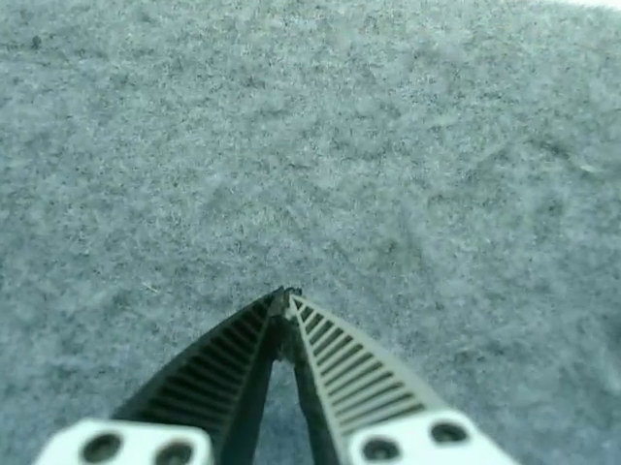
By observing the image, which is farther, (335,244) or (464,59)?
(464,59)

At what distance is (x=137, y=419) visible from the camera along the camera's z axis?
0.08 metres

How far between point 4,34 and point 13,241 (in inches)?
3.66

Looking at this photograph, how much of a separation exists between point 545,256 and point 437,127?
0.205 ft

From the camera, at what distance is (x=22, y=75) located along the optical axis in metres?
0.18

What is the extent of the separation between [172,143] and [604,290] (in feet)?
0.55

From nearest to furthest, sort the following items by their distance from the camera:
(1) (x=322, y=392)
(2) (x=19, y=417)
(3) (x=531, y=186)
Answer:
(1) (x=322, y=392) < (2) (x=19, y=417) < (3) (x=531, y=186)

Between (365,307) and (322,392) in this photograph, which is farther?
(365,307)

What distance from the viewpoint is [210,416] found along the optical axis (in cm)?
8.3

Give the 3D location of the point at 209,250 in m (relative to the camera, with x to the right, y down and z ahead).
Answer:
(-0.037, 0.007, 0.159)

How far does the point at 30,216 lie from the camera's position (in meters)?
0.16

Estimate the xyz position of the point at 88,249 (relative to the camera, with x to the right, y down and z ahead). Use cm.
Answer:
(-8.0, 0.7, 15.9)

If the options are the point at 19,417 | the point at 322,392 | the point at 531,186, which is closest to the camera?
the point at 322,392

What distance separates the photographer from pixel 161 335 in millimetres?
152

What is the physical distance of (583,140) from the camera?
170 mm

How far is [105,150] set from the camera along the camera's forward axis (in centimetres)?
16.9

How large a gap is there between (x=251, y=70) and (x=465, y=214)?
0.10 m

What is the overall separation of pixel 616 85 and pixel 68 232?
22.2 cm

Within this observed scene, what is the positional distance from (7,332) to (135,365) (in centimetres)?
4.7

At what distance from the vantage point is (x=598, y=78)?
0.18 meters

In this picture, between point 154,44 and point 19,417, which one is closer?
point 19,417

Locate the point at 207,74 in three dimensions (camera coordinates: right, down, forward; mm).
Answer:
(-42, -64, 178)

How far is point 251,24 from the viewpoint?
7.25 inches
